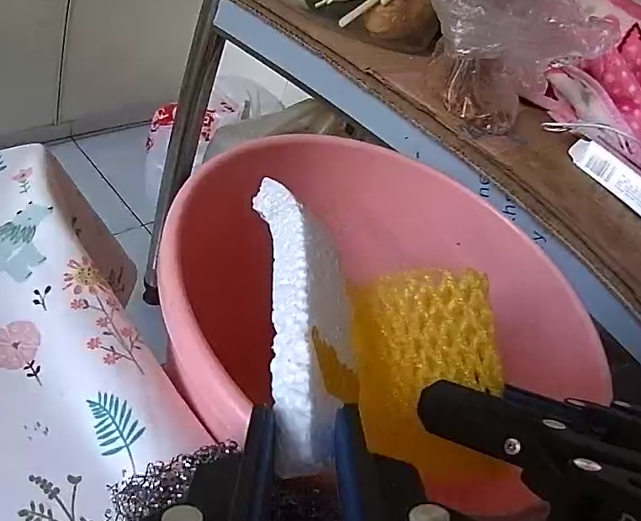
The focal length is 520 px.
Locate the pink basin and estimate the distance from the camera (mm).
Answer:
(395,192), 314 mm

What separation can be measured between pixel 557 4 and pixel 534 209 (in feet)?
0.773

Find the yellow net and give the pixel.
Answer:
(429, 344)

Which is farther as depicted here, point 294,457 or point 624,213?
point 624,213

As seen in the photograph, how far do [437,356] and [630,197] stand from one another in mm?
337

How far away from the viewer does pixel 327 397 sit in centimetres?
13.0

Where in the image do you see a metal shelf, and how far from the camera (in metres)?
(564, 192), 0.366 metres

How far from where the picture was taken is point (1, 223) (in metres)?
0.205

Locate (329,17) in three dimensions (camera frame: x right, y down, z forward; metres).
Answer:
(0.010, -0.235, 0.461)

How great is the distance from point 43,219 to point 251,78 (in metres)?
0.926

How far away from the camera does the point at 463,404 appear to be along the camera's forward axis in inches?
5.94

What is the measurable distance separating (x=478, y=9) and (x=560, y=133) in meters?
0.175

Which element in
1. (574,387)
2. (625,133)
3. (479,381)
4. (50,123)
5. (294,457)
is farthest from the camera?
(50,123)

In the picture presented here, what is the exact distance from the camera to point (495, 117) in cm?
38.6

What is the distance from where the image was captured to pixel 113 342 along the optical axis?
7.21 inches

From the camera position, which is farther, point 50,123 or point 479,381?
point 50,123

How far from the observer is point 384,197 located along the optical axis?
1.038ft

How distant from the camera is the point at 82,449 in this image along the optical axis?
0.157m

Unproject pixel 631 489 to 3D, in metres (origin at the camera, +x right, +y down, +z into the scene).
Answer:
(0.069, 0.049, 0.091)

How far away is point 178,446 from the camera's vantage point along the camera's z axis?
6.42 inches
